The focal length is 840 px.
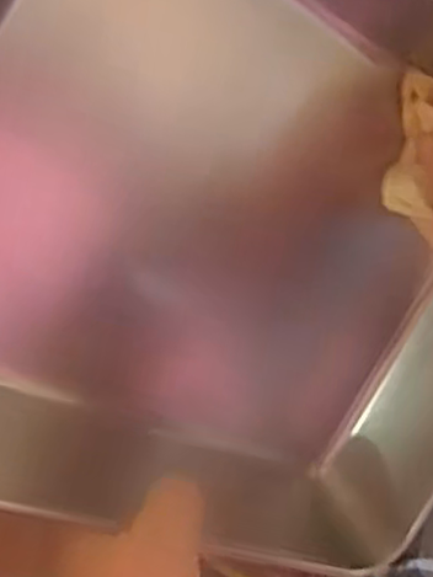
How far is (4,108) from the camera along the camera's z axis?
586 mm

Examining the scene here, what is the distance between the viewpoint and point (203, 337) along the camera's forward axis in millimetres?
654

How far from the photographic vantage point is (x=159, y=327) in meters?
0.65

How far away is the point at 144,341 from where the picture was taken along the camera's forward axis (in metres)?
0.64

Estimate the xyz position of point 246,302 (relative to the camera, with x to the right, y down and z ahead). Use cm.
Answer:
(2.4, 0.9, 66.6)

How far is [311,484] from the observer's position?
45.2cm

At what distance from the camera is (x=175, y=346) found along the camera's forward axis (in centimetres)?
64.9

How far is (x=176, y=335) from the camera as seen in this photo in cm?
65.1

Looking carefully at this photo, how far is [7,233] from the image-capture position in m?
0.60

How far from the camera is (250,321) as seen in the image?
0.66 metres
